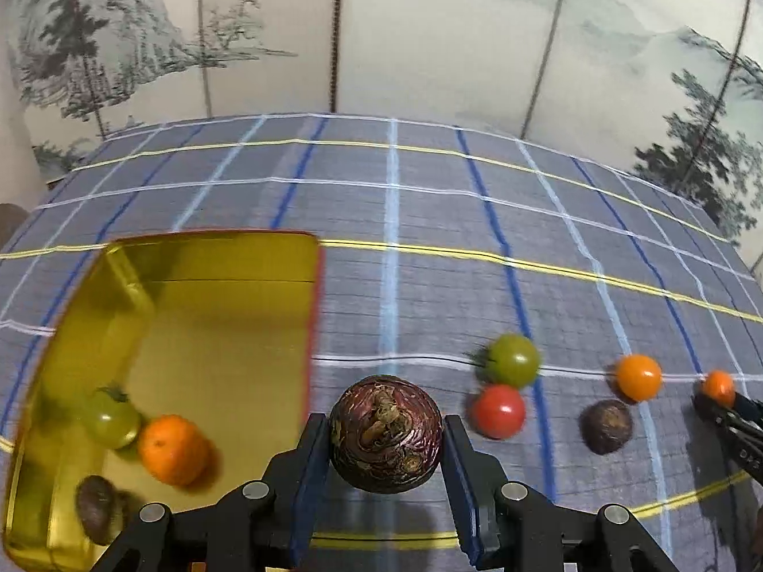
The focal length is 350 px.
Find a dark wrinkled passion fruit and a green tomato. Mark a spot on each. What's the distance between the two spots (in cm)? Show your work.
Dark wrinkled passion fruit: at (385, 434), depth: about 9.9 cm
Green tomato: at (111, 418), depth: about 15.0 cm
Gap in the image plane: about 15.4 cm
Depth gap = 15.0 - 9.9 = 5.1 cm
Distance = sqrt(gap in the image plane^2 + depth gap^2) = sqrt(15.4^2 + 5.1^2) = 16.2 cm
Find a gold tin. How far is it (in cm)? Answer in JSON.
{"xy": [244, 265], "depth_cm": 23.8}
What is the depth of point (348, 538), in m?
0.16
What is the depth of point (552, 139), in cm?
75.4
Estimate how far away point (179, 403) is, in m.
0.19
